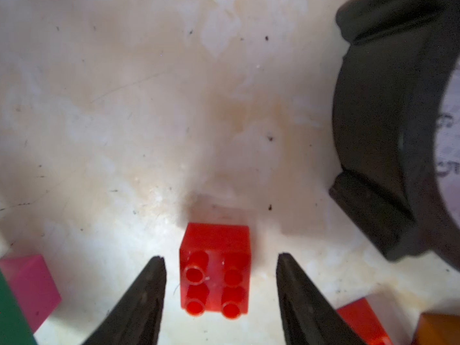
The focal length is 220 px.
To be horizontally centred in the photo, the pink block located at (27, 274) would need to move right.
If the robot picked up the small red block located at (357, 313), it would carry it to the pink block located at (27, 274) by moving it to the left in the frame.
